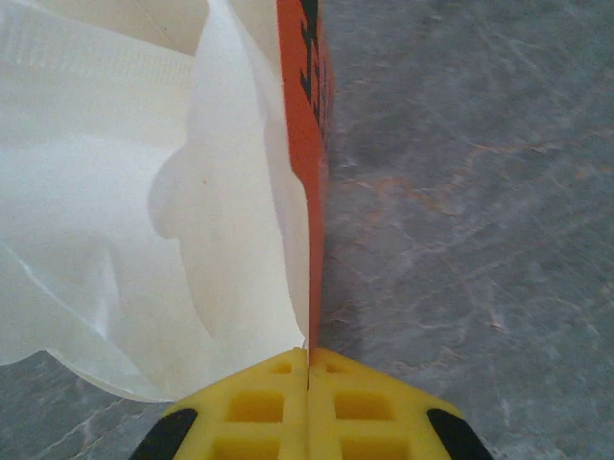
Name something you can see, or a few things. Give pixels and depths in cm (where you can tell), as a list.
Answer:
- grey table [480,192]: 17.9 cm
- filter pack [301,194]
- white coffee filter [126,212]: 17.8 cm

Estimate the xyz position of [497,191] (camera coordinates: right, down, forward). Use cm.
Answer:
(9.0, -1.7, 17.9)

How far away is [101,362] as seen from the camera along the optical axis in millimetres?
171

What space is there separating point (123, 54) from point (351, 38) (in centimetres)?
11.1

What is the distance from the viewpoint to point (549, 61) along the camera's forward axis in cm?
18.4

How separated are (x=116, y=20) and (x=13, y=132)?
73 millimetres

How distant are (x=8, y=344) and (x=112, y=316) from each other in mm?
47

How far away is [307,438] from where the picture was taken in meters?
0.056

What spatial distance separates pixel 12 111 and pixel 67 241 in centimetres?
6.7

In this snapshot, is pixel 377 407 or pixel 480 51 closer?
pixel 377 407

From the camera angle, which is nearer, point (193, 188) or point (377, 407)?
point (377, 407)

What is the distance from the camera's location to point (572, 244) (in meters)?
0.178

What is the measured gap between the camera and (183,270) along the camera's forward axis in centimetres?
17.7

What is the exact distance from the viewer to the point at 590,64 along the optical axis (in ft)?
0.606

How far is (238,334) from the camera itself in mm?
166

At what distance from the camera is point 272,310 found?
16.1 centimetres

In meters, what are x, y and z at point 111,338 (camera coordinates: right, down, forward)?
(-0.093, 0.052, 0.173)
